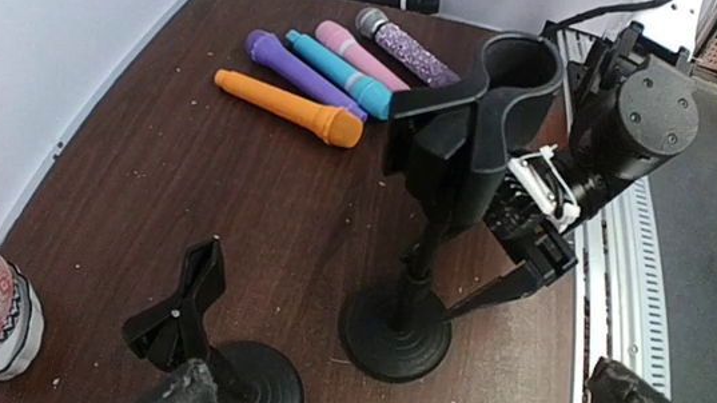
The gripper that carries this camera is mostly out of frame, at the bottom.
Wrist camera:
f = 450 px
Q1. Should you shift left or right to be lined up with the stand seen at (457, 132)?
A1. Right.

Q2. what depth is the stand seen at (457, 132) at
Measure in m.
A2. About 0.174 m.

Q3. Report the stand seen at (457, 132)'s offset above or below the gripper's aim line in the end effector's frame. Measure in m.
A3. 0.025 m up.

